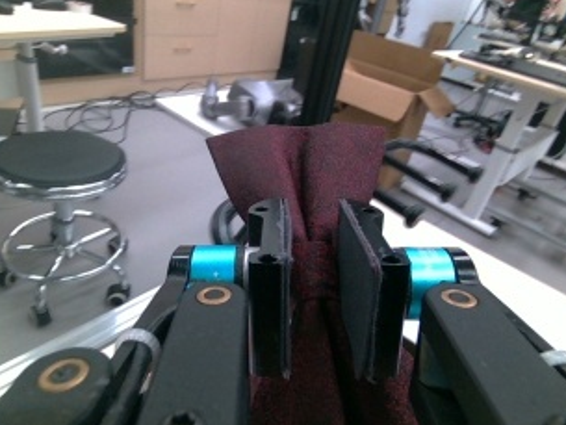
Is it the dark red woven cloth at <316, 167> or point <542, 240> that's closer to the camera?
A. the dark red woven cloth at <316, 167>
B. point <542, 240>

A.

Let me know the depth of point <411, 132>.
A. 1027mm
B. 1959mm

B.

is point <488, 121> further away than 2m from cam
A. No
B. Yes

B.

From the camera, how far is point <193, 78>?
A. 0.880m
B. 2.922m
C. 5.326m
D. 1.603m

B.

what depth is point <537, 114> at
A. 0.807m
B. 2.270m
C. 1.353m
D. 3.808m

B.

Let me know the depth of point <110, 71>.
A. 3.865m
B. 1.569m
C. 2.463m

C.

